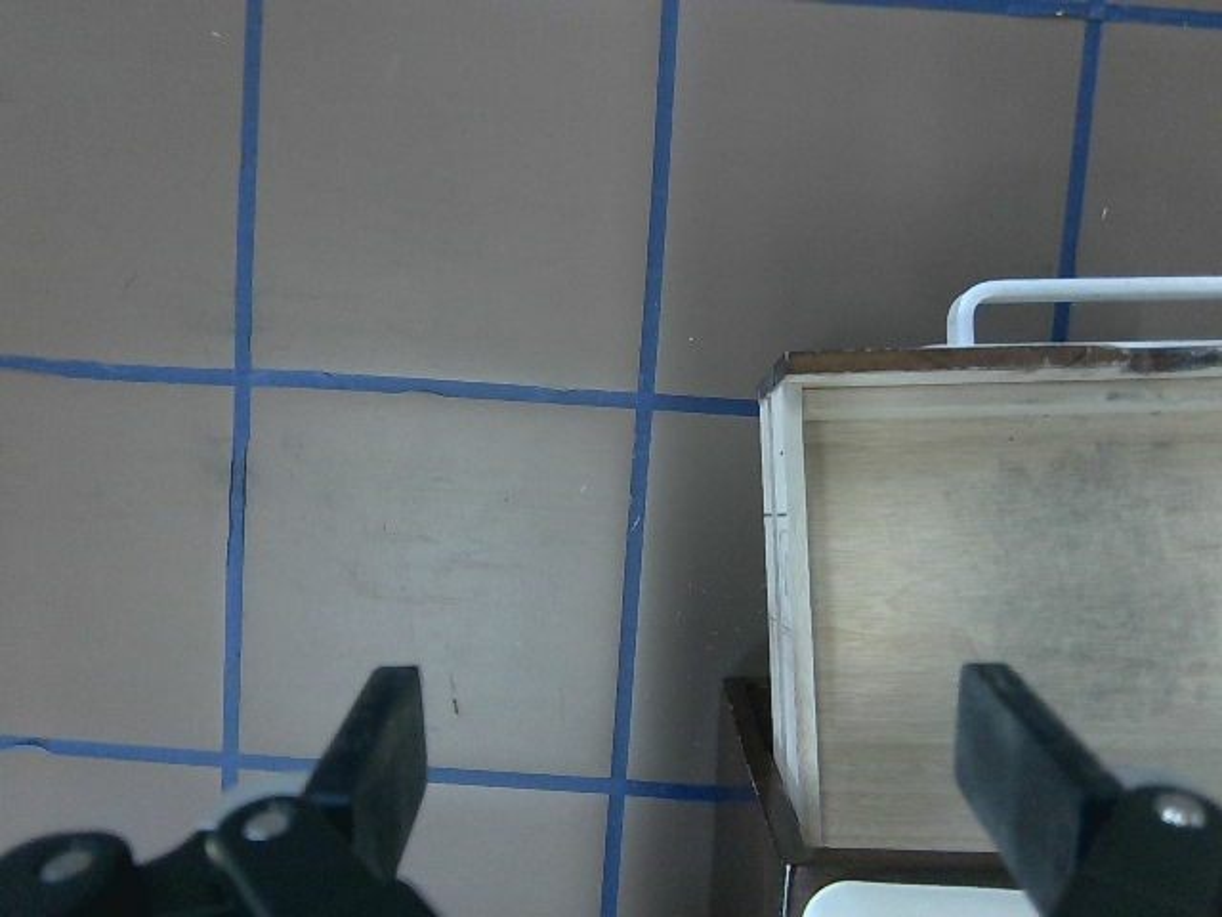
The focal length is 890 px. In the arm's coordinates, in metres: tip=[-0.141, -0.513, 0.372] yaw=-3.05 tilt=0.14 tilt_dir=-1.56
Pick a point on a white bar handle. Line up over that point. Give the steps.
White bar handle: pixel (1072, 287)
Spot straight below the gripper: (654, 477)
Gap right in the image ~ 0.182 m
Gap up in the image ~ 0.093 m
Image right, in the arm's axes = (cos(yaw), sin(yaw)) = (cos(-3.05), sin(-3.05)) = (-0.996, -0.091)
Image up, in the arm's axes = (-sin(yaw), cos(yaw)) = (0.091, -0.996)
Move = gap right * image right + gap up * image up = 0.182 * (-0.996, -0.091) + 0.093 * (0.091, -0.996) = (-0.173, -0.109) m
Target = tip + move = (-0.141, -0.513) + (-0.173, -0.109) = (-0.314, -0.622) m
Distance to move = sqrt((-0.173)**2 + (-0.109)**2) = 0.204 m
Already lined up (within 0.02 m)? 0.204 >= 0.02, so no
